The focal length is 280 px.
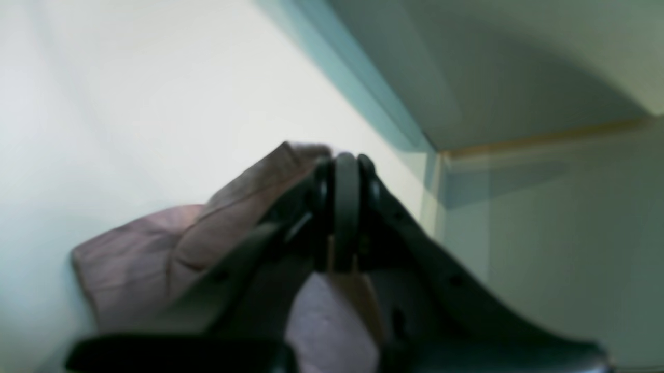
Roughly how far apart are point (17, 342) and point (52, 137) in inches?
5.18

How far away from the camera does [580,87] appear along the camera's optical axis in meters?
0.457

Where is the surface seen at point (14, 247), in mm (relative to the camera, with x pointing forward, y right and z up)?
(170, -200, -36)

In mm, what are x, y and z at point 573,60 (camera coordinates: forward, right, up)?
(420, 358, 195)

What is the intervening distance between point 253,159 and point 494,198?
561 mm

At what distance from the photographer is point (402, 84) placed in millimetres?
532

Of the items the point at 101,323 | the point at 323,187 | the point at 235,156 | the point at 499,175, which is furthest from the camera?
the point at 499,175

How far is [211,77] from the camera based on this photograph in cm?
28.5

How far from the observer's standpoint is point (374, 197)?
0.314 ft

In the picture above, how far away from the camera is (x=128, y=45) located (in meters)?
0.233

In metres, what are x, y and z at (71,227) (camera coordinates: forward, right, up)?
(0.191, -0.183, -0.026)

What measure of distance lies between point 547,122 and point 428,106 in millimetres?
225

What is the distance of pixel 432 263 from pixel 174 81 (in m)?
0.282

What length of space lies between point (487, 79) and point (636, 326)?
1.517 feet

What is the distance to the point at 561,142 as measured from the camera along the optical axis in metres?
0.577

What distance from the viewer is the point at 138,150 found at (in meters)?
0.229

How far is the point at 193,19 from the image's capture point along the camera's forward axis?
10.98 inches

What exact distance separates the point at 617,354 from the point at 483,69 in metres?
0.503

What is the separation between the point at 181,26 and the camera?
0.269 metres

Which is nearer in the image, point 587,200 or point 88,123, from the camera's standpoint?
point 88,123

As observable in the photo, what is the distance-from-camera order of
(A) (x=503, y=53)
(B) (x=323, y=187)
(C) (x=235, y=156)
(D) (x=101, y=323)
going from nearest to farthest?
1. (B) (x=323, y=187)
2. (D) (x=101, y=323)
3. (C) (x=235, y=156)
4. (A) (x=503, y=53)

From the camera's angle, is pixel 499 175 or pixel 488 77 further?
pixel 499 175

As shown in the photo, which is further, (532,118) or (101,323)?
(532,118)
